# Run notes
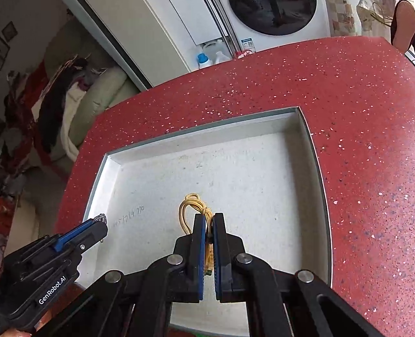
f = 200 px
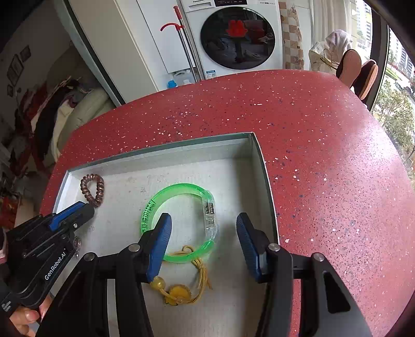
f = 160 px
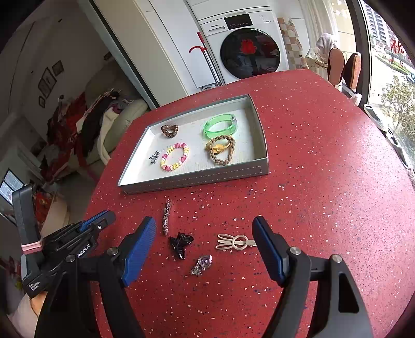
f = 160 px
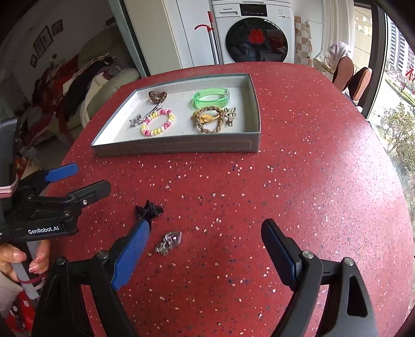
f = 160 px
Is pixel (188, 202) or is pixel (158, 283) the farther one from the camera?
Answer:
pixel (188, 202)
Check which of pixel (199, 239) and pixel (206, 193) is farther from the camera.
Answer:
pixel (206, 193)
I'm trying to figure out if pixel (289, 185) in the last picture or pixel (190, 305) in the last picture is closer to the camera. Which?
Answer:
pixel (190, 305) in the last picture
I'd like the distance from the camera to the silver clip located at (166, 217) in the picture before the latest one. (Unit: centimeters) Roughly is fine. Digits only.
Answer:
24
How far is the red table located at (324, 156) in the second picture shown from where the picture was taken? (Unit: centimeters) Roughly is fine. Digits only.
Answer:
15
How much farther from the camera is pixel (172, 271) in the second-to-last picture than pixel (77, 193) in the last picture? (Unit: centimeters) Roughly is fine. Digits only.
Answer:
8
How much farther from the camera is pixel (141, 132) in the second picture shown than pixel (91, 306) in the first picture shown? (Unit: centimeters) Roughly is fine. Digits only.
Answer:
20
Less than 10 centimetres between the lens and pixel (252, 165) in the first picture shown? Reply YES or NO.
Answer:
NO
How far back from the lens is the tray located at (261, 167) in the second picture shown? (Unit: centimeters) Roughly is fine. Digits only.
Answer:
12
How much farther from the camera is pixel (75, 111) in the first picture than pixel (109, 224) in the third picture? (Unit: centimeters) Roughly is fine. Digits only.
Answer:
69
